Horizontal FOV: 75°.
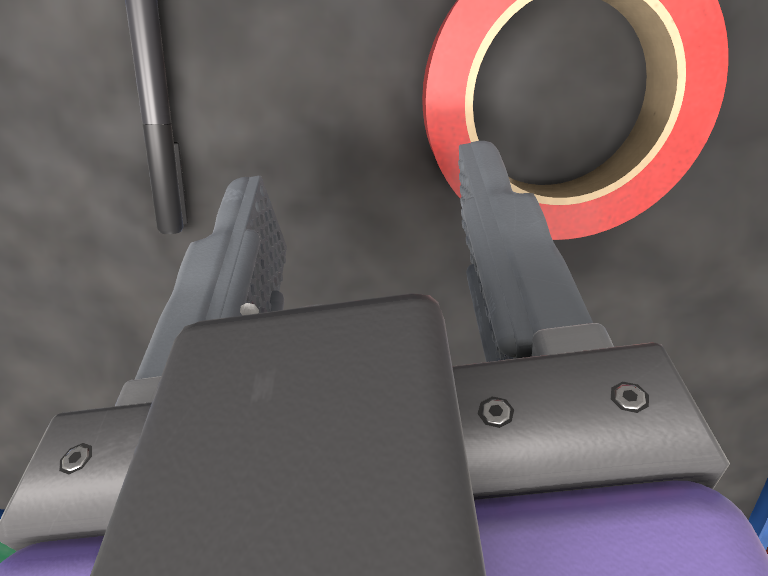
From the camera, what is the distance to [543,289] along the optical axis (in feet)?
0.317

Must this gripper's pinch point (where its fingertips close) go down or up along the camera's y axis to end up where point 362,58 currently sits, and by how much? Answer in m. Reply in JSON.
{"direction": "up", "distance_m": 0.068}

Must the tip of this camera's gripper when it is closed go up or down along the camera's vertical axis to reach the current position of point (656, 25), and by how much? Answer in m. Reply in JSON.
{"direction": "up", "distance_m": 0.069}

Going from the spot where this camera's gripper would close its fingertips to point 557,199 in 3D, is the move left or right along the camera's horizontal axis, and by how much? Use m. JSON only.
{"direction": "right", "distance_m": 0.077}

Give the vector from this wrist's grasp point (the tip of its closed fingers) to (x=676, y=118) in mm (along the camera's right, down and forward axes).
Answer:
(118, -38, 37)

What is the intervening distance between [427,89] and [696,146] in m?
0.108

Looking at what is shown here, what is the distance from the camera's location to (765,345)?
26.0 cm

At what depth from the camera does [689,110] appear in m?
0.192

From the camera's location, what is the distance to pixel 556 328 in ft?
0.289

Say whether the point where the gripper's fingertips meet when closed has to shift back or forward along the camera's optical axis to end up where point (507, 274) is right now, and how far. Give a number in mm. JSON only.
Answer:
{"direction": "back", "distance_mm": 54}

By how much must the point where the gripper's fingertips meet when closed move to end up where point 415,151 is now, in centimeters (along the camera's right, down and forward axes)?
(1.9, -3.3, 6.8)

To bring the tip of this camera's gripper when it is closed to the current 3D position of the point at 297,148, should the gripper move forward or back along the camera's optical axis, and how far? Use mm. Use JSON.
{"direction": "forward", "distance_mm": 69}

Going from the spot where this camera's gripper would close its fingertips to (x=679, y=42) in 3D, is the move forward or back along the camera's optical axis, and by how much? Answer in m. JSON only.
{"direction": "forward", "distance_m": 0.027}

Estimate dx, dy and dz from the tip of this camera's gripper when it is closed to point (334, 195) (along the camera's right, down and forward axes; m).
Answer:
(-0.017, -0.015, 0.077)

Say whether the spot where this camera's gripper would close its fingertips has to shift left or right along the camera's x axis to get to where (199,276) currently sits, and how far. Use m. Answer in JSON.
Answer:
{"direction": "left", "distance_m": 0.037}

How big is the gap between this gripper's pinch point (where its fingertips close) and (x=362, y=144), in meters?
0.077

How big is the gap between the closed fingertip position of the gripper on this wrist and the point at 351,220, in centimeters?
8.2

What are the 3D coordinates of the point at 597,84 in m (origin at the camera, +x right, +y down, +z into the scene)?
(0.090, -0.086, 0.212)

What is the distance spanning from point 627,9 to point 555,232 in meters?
0.088
